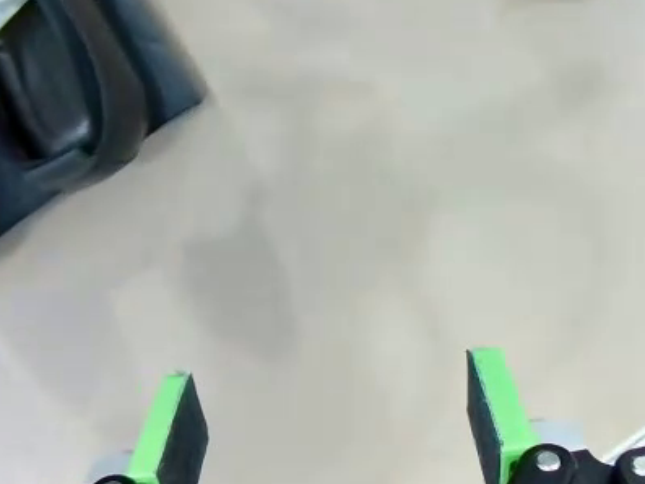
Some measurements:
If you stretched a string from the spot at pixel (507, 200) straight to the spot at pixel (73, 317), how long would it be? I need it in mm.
304
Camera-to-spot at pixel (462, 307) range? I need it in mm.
389
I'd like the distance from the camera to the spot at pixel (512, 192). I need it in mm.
379
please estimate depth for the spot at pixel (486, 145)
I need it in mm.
374
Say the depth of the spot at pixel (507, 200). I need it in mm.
380
